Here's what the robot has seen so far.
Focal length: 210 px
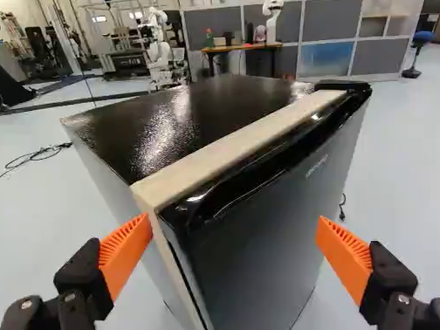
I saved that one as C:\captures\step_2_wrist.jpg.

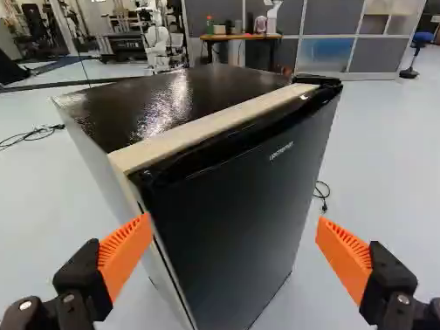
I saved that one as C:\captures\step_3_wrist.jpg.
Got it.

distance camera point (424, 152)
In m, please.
1.59 m
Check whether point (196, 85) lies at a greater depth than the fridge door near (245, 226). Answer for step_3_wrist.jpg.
yep
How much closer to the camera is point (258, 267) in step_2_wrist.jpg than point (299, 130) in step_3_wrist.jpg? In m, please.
0.08 m
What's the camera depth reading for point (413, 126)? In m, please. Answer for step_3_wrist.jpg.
1.97 m
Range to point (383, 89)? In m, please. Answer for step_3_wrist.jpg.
2.96 m
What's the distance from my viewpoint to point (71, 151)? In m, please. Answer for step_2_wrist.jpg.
2.23 m
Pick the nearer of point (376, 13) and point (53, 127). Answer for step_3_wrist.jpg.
point (53, 127)
